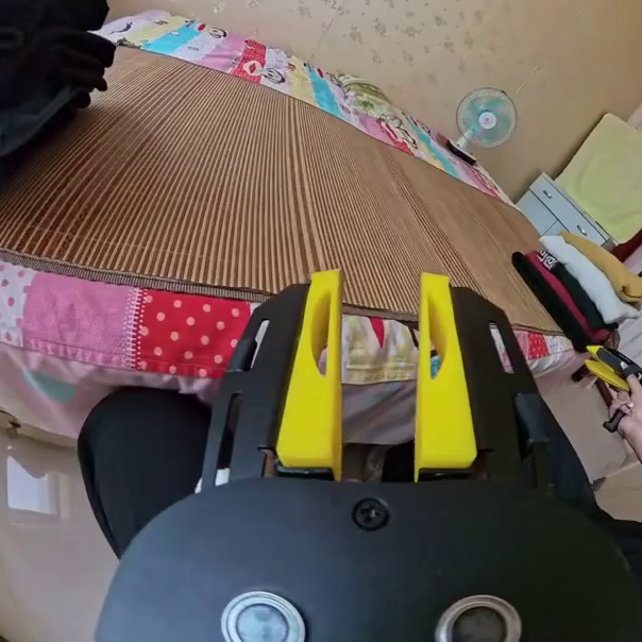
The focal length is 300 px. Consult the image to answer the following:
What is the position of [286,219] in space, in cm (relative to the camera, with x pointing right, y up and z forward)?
(-7.3, 19.8, 57.8)

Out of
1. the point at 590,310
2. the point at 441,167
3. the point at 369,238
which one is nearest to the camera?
the point at 369,238

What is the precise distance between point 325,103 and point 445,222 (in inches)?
35.07

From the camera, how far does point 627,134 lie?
153.4cm

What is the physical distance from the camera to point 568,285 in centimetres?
91.2

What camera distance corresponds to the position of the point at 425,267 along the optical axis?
70.7cm

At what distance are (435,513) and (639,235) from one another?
3619 millimetres

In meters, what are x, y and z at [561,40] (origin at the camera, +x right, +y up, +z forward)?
(1.924, 2.364, 1.227)

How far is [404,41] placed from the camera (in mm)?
1479

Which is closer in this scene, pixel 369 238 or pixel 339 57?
pixel 369 238

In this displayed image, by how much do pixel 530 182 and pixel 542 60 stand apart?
1.392m

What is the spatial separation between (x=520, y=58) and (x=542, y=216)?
162.6cm

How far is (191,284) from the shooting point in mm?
402

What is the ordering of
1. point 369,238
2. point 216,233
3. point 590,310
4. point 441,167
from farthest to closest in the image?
1. point 441,167
2. point 590,310
3. point 369,238
4. point 216,233

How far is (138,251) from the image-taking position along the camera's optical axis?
15.49 inches

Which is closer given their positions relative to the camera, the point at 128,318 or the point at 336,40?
the point at 128,318

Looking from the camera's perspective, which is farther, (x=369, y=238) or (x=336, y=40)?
(x=336, y=40)

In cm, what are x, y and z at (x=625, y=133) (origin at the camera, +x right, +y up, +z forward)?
(300.0, 184.0, 155.4)

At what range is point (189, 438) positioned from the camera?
376mm

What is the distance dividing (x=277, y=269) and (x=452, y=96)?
2.427m

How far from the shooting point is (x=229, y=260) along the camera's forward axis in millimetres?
453

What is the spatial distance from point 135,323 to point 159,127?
1.742ft

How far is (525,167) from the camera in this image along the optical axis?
238.5cm
